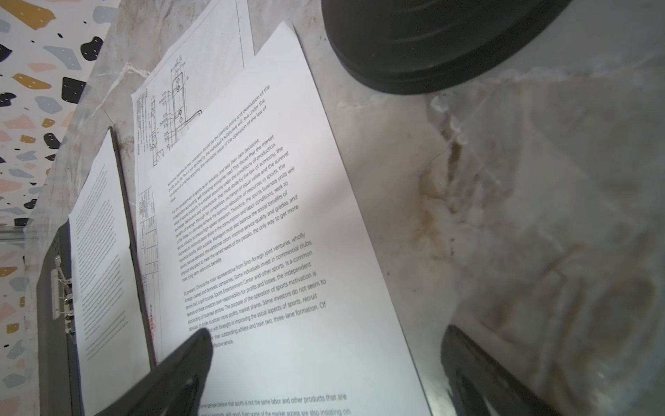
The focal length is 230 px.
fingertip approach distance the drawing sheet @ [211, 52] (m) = 0.18
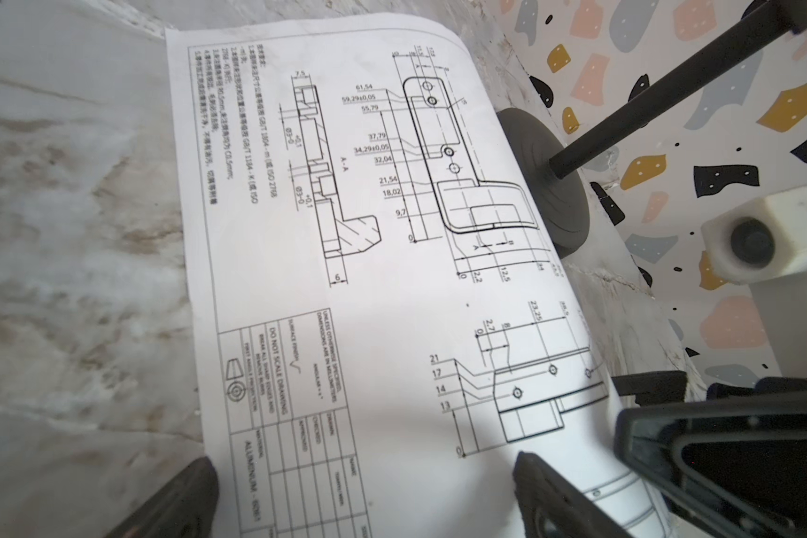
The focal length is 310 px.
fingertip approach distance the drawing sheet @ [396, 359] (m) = 0.03
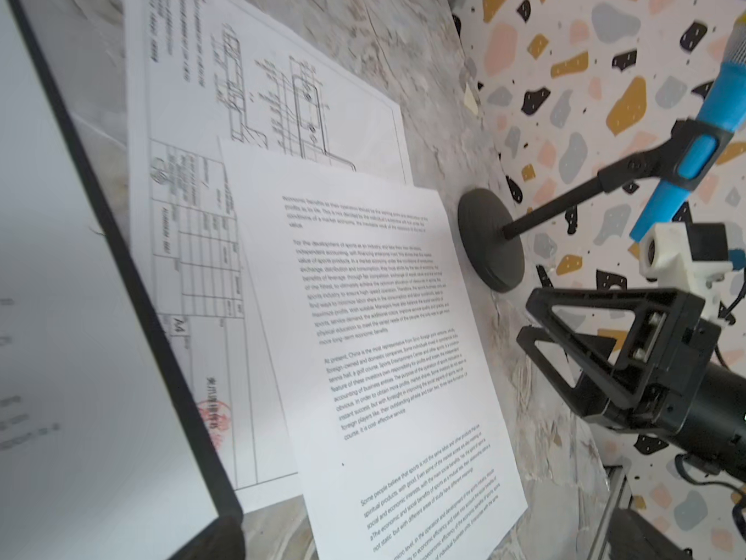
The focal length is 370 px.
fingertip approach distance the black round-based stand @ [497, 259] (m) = 0.32
